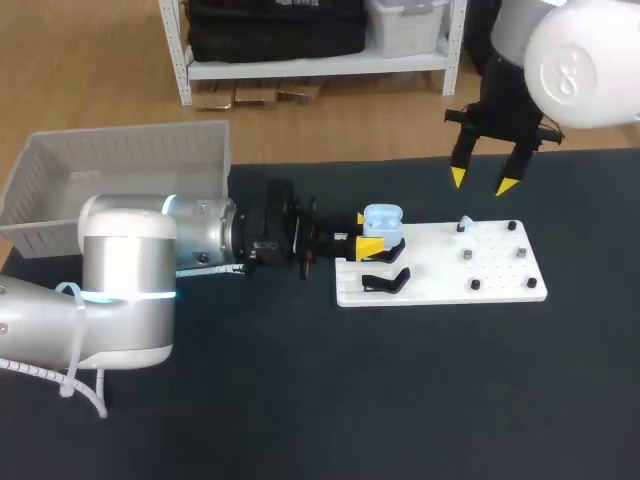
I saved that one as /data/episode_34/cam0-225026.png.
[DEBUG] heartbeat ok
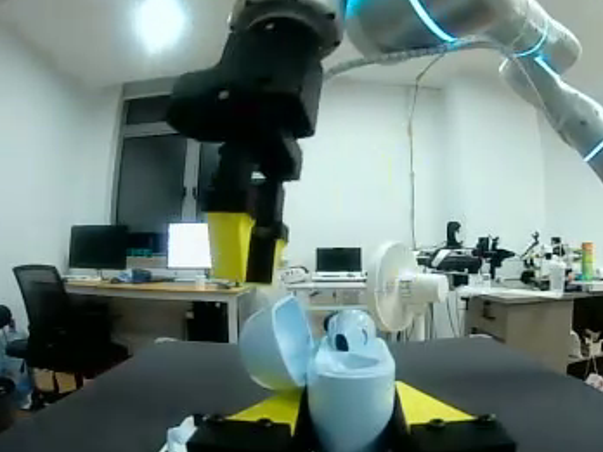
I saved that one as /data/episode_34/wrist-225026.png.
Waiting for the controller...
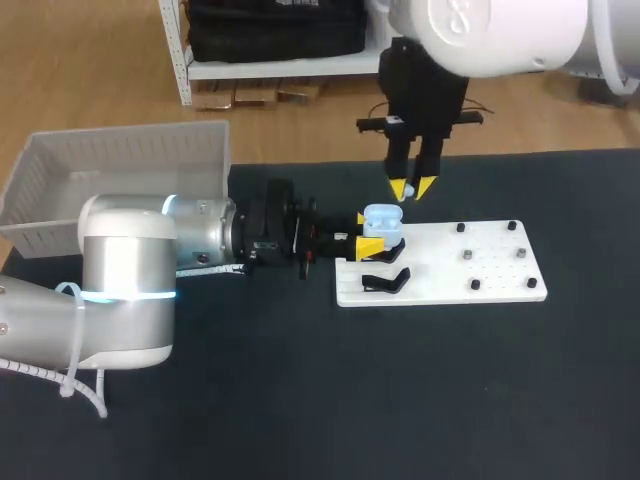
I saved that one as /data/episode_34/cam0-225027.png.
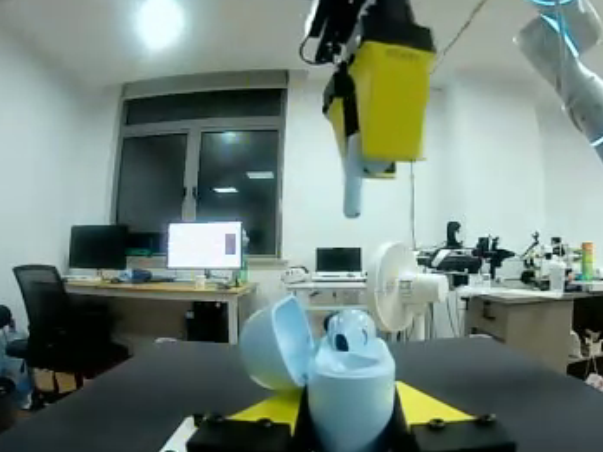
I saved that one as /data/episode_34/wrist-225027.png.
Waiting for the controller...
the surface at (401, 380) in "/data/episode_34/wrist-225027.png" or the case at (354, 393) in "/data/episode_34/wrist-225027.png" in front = the case at (354, 393) in "/data/episode_34/wrist-225027.png"
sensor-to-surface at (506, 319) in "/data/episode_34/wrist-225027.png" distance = 1.32m
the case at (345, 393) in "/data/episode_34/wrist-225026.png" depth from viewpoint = 0.09m
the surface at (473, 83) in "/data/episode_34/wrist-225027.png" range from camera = 2.61m
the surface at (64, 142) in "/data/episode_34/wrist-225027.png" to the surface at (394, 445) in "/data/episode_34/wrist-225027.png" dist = 3.29m
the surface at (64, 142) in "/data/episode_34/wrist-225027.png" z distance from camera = 2.56m
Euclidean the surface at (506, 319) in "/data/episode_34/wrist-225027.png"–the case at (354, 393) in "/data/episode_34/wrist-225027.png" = 1.54m
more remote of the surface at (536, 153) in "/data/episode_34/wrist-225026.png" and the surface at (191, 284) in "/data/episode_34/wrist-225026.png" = the surface at (536, 153) in "/data/episode_34/wrist-225026.png"
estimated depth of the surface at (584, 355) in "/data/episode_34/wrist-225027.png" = 1.30m
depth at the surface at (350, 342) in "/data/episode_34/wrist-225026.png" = 0.10m
